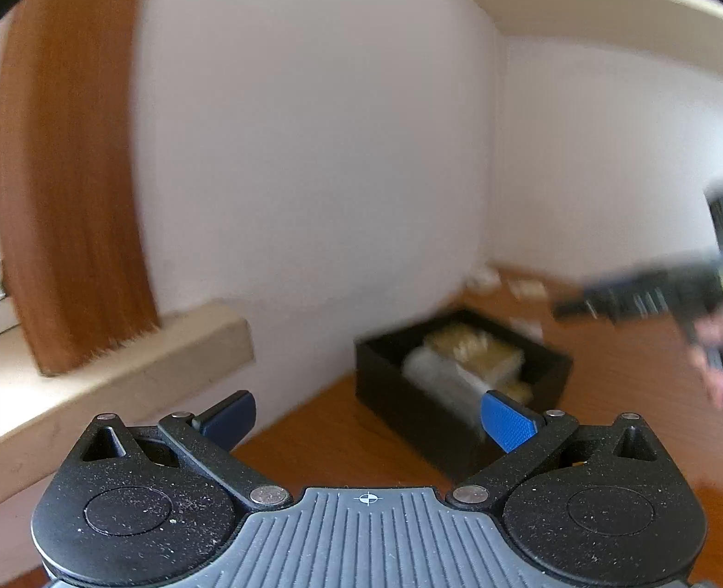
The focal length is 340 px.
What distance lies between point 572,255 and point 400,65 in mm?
469

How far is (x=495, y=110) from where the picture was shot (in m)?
0.509

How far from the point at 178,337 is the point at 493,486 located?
0.473ft

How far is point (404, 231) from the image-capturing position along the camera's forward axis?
346mm

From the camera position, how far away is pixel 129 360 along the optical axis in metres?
0.125

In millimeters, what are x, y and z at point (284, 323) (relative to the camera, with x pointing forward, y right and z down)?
(241, -54, 20)

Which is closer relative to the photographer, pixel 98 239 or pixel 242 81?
pixel 98 239

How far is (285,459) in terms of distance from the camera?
8.66 inches

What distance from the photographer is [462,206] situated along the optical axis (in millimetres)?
462

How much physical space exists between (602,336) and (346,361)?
1.098 feet

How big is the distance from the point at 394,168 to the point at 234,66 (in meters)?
0.182

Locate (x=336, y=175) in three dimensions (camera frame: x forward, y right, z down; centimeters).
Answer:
(24.7, -1.8, -8.8)

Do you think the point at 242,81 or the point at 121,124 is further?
the point at 242,81

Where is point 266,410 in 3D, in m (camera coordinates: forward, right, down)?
(0.243, -0.072, 0.086)

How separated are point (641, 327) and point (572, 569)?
529 millimetres

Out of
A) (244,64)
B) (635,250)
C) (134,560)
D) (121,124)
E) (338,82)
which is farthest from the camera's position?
(635,250)

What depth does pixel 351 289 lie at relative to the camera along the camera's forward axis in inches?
11.60

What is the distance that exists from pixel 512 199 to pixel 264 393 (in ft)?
1.819

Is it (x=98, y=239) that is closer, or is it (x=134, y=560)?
(x=134, y=560)

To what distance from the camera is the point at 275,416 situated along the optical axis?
253mm

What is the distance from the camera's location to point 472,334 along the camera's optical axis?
30.0cm

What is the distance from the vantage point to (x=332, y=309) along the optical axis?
28.1cm

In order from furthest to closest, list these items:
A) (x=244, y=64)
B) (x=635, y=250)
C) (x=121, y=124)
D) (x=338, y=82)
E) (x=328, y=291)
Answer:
(x=635, y=250), (x=328, y=291), (x=338, y=82), (x=244, y=64), (x=121, y=124)
